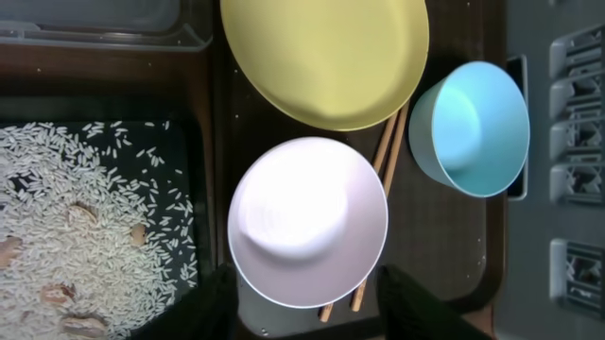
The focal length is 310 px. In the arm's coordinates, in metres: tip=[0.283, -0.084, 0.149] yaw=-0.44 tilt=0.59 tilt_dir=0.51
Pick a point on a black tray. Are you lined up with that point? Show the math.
Black tray: at (192, 142)
Spot straight below the gripper: (237, 221)
Gap right in the picture ≈ -0.030 m
Gap up in the picture ≈ 0.056 m
Picture right, in the arm's axes = (cos(yaw), sin(yaw)) = (cos(-0.44), sin(-0.44)) = (0.905, -0.426)
Picture up, in the arm's axes = (-sin(yaw), cos(yaw)) = (0.426, 0.905)
Move = gap right × picture right + gap up × picture up = -0.030 × (0.905, -0.426) + 0.056 × (0.426, 0.905) = (-0.003, 0.063) m
Goal = tip + move = (0.283, -0.084) + (-0.003, 0.063) = (0.280, -0.021) m
Distance to move = √((-0.003)² + 0.063²) = 0.063 m
Lined up (within 0.02 m)? 0.063 ≥ 0.02, so no
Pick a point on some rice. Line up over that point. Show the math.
Rice: at (65, 208)
Spot straight below the gripper: (237, 221)
Gap right in the picture ≈ -0.107 m
Gap up in the picture ≈ 0.009 m
Picture right, in the arm's axes = (cos(yaw), sin(yaw)) = (cos(-0.44), sin(-0.44)) = (0.905, -0.426)
Picture up, in the arm's axes = (-sin(yaw), cos(yaw)) = (0.426, 0.905)
Move = gap right × picture right + gap up × picture up = -0.107 × (0.905, -0.426) + 0.009 × (0.426, 0.905) = (-0.093, 0.054) m
Goal = tip + move = (0.283, -0.084) + (-0.093, 0.054) = (0.190, -0.030) m
Distance to move = √((-0.093)² + 0.054²) = 0.108 m
Lined up before the move (within 0.02 m)? 0.108 ≥ 0.02, so no
